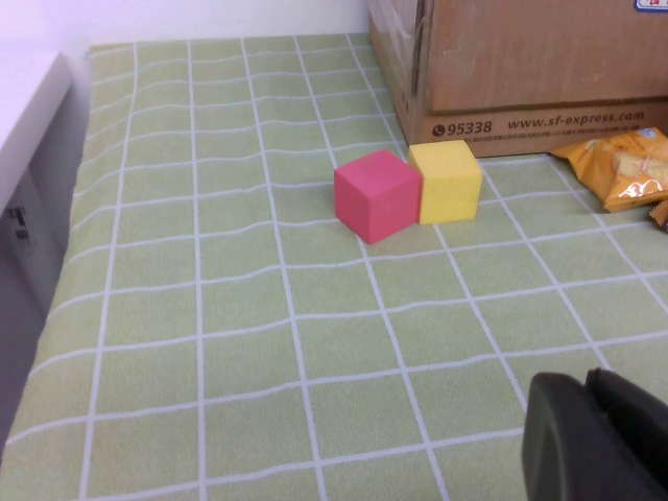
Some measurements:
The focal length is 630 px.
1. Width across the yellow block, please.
0.035 m
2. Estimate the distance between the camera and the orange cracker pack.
0.396 m
